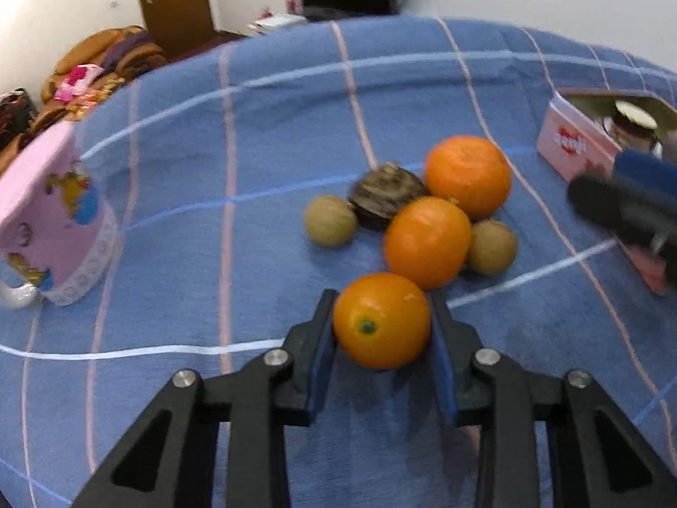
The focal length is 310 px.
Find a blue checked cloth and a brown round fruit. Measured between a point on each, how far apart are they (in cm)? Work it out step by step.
Blue checked cloth: at (208, 156), depth: about 19.1 cm
Brown round fruit: at (493, 250), depth: about 12.9 cm
Gap in the image plane: about 17.9 cm
Depth gap = 19.1 - 12.9 = 6.2 cm
Total distance = sqrt(gap in the image plane^2 + depth gap^2) = sqrt(17.9^2 + 6.2^2) = 18.9 cm
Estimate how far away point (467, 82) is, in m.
0.22
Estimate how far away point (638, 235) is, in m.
0.07
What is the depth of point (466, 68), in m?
0.22
